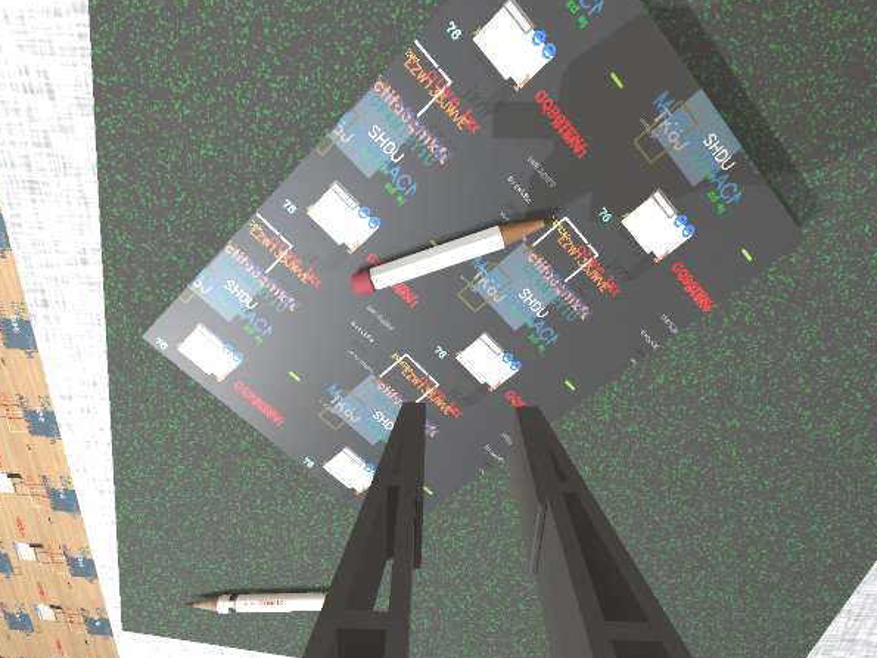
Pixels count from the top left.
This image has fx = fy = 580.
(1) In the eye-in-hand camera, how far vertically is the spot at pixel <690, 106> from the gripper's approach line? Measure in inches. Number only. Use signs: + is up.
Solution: 2.4
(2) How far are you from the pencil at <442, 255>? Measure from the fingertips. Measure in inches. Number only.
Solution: 4.7
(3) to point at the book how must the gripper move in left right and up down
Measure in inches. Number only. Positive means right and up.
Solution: 0.0, 1.5
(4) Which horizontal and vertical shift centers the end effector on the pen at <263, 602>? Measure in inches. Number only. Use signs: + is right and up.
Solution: -4.2, -8.3
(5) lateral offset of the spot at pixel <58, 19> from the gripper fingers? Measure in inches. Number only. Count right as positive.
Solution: -6.1
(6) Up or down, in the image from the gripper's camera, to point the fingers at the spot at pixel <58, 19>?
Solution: up
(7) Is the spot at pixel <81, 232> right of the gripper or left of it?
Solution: left
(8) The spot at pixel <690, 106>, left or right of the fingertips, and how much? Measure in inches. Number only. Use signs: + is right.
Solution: 3.4
